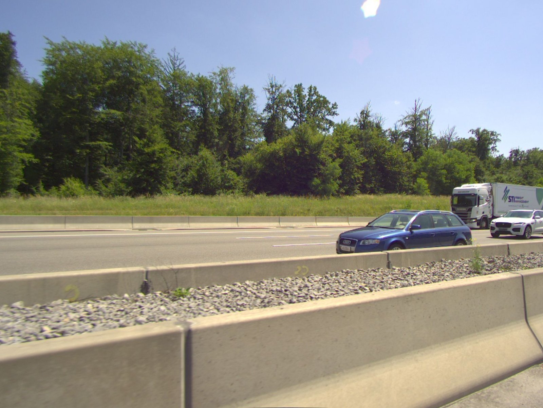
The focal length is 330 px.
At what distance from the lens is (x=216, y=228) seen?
21.4 m

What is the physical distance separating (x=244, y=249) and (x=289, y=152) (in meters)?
35.8

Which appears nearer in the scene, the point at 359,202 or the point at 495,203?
the point at 495,203

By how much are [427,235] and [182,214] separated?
17.4 metres

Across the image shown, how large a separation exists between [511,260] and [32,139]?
227 feet

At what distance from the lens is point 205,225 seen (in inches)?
920

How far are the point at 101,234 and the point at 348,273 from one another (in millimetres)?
14667

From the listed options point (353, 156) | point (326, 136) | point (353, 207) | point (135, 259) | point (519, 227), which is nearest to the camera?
point (135, 259)

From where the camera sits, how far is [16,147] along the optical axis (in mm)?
36837

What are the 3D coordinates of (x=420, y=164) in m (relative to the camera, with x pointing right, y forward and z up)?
(28.61, 62.53, 7.22)

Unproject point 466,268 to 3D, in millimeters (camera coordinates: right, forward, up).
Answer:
(2906, 4821, -926)

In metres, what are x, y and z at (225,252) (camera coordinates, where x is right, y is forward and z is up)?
(-1.44, 10.69, -1.46)

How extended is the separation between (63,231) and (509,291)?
19.5 metres

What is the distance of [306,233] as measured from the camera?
60.4 feet

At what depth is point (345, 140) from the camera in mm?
53400

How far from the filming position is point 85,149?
5511 centimetres

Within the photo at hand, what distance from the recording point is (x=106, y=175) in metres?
53.0

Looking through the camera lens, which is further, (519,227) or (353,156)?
(353,156)

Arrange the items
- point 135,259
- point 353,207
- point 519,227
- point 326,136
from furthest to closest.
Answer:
1. point 326,136
2. point 353,207
3. point 519,227
4. point 135,259

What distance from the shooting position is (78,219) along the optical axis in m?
20.3

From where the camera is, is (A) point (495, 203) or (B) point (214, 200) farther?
(B) point (214, 200)

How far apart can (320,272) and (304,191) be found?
43.0 meters

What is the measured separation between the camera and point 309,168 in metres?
47.0
